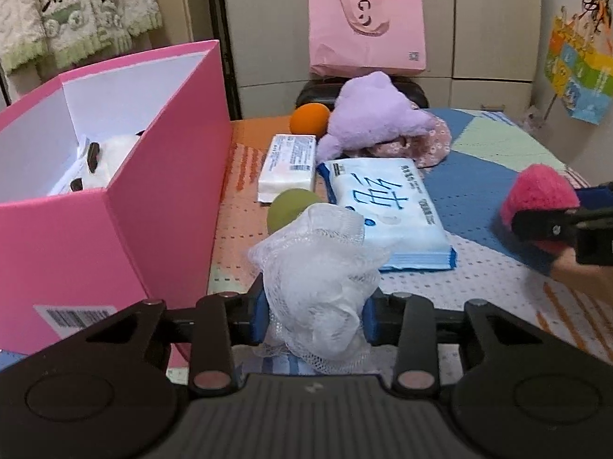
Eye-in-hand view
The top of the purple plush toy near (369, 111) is 2.4 inches above the table.
